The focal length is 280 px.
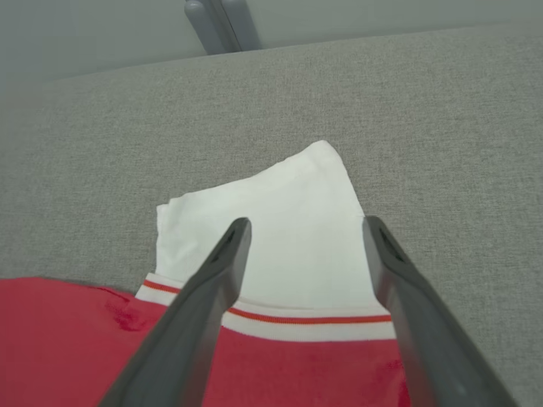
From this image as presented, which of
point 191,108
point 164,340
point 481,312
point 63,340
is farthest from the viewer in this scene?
point 191,108

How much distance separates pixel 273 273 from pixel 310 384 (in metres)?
0.063

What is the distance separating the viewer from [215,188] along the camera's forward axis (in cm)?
19.7

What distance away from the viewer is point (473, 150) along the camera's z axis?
17.6 centimetres

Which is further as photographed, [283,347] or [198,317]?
[283,347]

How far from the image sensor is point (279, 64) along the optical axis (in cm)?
24.1

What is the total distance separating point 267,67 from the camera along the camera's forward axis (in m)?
0.243

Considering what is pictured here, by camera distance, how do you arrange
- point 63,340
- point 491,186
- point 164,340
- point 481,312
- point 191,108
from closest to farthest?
point 164,340 → point 481,312 → point 491,186 → point 63,340 → point 191,108

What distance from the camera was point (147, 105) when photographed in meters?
0.252

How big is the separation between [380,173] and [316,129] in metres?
0.057

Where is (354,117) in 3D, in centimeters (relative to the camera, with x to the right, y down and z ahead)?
(6.1, -6.4, 20.3)

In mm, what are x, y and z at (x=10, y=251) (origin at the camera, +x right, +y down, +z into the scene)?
(-204, 38, 226)

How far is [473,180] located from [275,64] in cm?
18.1

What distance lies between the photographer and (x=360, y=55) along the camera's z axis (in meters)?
0.227

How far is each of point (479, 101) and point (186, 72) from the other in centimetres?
24.5

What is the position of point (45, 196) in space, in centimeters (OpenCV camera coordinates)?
(-18.4, -0.6, 23.7)

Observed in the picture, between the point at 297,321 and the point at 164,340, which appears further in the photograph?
the point at 297,321

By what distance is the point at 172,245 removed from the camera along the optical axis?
0.181 metres

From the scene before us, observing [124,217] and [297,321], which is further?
[124,217]

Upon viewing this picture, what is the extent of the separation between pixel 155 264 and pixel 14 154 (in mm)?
192

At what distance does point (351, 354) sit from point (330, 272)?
46 mm

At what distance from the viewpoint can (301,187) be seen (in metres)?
0.188

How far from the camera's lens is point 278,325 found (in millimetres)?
165
